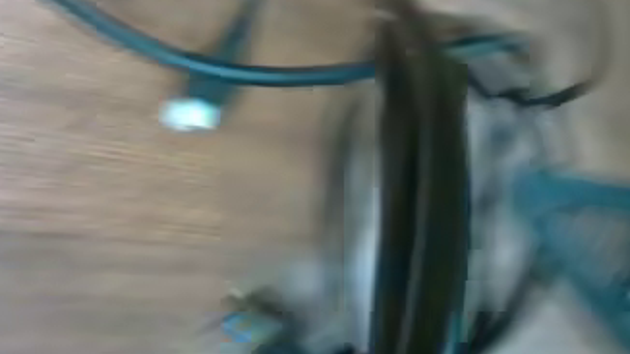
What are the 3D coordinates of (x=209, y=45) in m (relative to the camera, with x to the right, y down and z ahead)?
(-0.045, -0.058, 0.284)

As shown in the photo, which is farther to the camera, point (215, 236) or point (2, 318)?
point (215, 236)

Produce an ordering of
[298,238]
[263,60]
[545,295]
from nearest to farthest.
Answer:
[263,60] → [298,238] → [545,295]

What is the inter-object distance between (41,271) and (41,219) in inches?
0.86

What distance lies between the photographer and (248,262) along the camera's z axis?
31.1 cm

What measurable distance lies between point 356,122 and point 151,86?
10.1cm

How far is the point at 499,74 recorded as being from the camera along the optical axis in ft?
1.128

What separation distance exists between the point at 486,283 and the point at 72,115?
250mm

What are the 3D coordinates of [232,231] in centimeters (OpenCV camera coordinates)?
(-3.7, 2.5, 30.4)

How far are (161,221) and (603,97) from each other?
291mm

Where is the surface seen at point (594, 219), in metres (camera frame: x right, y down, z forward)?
(0.096, 0.015, 0.205)

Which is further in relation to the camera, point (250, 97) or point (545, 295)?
point (545, 295)

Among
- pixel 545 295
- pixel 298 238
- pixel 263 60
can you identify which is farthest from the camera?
pixel 545 295

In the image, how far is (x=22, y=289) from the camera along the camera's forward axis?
0.272m

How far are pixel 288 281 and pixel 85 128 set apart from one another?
0.392 ft

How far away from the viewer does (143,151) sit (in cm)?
28.1

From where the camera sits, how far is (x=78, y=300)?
0.923 feet

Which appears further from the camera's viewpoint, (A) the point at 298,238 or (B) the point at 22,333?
(A) the point at 298,238

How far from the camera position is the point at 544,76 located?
371 mm

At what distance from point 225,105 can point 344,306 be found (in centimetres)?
12.5

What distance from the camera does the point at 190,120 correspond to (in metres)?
0.286

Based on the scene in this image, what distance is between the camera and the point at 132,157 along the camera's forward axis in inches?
11.00

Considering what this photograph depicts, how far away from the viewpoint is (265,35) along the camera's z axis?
29.3 centimetres
